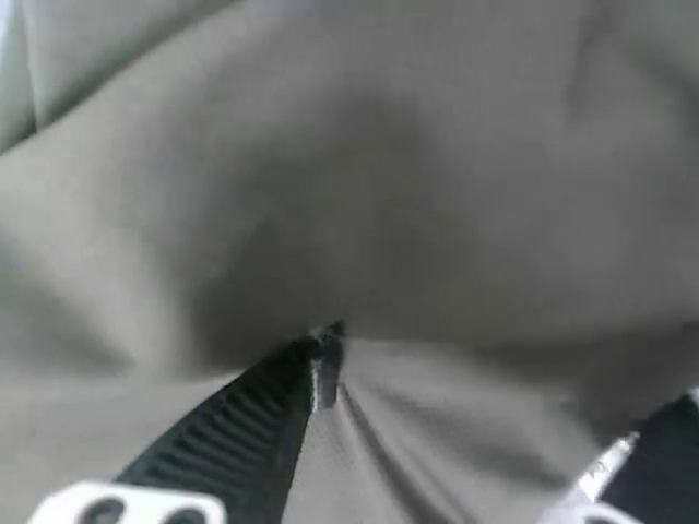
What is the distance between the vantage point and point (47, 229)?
12.1 centimetres

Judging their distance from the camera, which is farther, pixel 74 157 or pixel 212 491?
pixel 74 157

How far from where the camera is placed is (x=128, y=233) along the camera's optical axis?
12.1cm

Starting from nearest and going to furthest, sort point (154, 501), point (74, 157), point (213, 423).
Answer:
point (154, 501) < point (213, 423) < point (74, 157)

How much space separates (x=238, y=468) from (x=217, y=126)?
7.1 centimetres

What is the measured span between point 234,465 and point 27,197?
0.083 m

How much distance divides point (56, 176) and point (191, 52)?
4.5cm

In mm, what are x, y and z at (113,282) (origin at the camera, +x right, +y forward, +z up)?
(-63, 126, -5)

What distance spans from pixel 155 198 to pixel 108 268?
23mm

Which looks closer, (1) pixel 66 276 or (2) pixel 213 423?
(2) pixel 213 423

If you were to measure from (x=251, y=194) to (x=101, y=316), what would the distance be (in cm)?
5.3

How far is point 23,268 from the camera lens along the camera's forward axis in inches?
4.86

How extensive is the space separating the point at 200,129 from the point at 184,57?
15 millimetres

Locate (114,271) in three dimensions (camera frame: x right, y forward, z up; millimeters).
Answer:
(-62, 125, -2)

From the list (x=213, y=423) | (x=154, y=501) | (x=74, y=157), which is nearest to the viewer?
(x=154, y=501)

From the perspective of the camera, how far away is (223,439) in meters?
0.091

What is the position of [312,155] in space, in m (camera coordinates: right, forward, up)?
(-0.011, 0.113, 0.025)

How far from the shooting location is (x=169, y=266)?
12.4cm

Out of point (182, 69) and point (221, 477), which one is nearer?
point (221, 477)

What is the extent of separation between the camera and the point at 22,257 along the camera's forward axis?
122 millimetres

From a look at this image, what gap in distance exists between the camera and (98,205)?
0.119 metres

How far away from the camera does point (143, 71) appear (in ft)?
0.348

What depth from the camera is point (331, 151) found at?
11.3 centimetres
